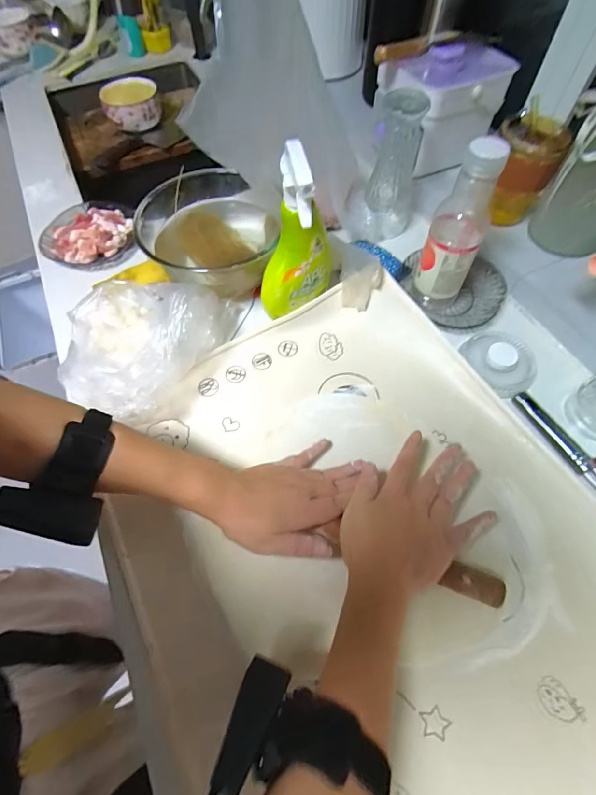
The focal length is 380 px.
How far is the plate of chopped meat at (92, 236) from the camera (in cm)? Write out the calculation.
Edge pixels: (38, 243), (135, 243)
Real size: about 15.4 cm
Size in pixels = 135 - 38 = 97 px
Distance = focal length * real size / size in pixels = 380 * 15.4 / 97 = 60.3 cm
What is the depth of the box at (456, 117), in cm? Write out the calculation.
Edge pixels: (378, 66), (519, 66)
Real size: about 22.2 cm
Size in pixels = 519 - 378 = 141 px
Distance = focal length * real size / size in pixels = 380 * 22.2 / 141 = 59.8 cm
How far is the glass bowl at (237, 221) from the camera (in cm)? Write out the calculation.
Edge pixels: (133, 230), (279, 230)
Real size: about 20.6 cm
Size in pixels = 279 - 133 = 146 px
Distance = focal length * real size / size in pixels = 380 * 20.6 / 146 = 53.6 cm
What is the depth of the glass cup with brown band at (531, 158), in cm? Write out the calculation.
Edge pixels: (555, 120), (491, 224)
Real size: about 17.1 cm
Size in pixels = sqrt((555 - 491)^2 + (224 - 120)^2) = 122 px
Distance = focal length * real size / size in pixels = 380 * 17.1 / 122 = 53.3 cm
